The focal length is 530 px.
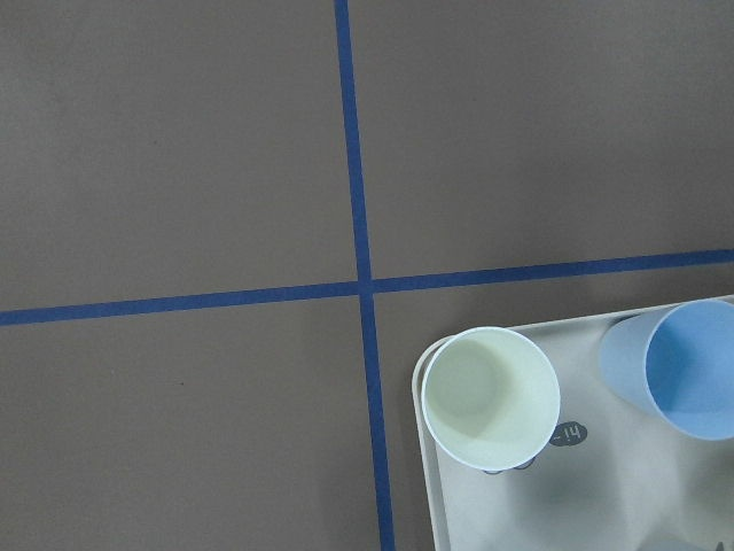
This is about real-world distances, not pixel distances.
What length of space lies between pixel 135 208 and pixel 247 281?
97 mm

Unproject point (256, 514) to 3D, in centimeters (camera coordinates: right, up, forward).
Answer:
(-7.6, -16.1, 36.4)

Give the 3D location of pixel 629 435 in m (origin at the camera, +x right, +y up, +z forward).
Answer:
(0.183, -0.110, 0.372)

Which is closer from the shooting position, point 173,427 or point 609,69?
point 173,427

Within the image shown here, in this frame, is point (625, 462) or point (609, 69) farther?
point (609, 69)

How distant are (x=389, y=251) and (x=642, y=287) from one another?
0.606 feet

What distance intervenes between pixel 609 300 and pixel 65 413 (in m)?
0.39

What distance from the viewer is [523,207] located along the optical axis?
0.39 metres

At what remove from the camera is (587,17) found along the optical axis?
0.40m

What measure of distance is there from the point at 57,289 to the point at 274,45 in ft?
0.78

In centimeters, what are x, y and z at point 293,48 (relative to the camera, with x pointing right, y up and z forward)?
(-5.6, 17.2, 39.8)

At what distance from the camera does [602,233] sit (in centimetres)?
38.8

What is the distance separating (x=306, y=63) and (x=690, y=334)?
32.7 cm

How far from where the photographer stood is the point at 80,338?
37.4cm

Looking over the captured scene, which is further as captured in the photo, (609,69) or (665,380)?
(609,69)

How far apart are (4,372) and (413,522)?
30.3cm

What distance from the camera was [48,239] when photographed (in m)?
0.38

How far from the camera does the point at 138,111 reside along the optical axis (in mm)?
391

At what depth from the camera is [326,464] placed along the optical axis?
368mm

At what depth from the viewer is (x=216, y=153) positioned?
1.277 feet

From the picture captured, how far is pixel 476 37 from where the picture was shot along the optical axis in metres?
0.40
